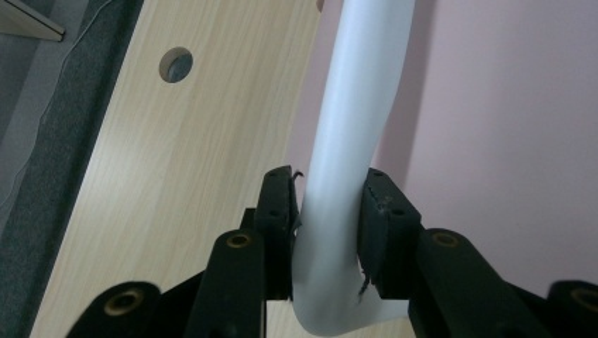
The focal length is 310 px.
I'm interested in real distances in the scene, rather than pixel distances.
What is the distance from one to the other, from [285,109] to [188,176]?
0.446 feet

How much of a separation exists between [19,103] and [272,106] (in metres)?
1.40

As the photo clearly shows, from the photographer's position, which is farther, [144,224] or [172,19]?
[172,19]

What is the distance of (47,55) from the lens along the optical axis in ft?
4.01

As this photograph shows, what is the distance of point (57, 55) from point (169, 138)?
1245mm

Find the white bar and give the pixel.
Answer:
(360, 106)

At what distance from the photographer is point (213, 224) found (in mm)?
335

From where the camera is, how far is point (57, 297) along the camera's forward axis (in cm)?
36.2

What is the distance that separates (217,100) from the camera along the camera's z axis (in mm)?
359

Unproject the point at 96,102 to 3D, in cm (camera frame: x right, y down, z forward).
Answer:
(-75.9, -25.3, 114.0)

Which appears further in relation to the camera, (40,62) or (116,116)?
(40,62)

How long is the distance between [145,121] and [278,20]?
0.20 meters

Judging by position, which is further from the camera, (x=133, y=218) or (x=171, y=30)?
(x=171, y=30)

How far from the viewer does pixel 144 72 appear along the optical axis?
390 mm

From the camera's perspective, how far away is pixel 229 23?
1.226 feet

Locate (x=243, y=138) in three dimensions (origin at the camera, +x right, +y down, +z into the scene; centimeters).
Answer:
(-6.2, -3.4, 34.4)

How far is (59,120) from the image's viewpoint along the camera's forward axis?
1.16 meters

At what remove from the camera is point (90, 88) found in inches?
45.49
